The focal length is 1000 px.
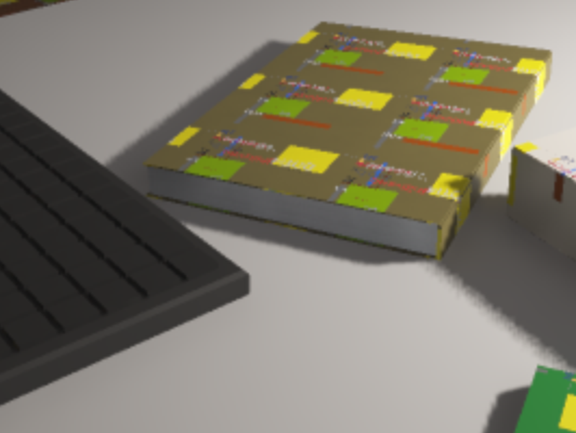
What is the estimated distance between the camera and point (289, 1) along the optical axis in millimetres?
788

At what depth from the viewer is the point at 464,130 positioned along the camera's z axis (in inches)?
20.87

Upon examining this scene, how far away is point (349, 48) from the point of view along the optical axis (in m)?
0.639

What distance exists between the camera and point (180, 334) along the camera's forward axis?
0.415 metres

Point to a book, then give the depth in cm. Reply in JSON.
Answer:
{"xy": [358, 137], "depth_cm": 52.7}

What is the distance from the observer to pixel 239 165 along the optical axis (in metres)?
0.502

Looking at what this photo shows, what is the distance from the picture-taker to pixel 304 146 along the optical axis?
0.520 metres
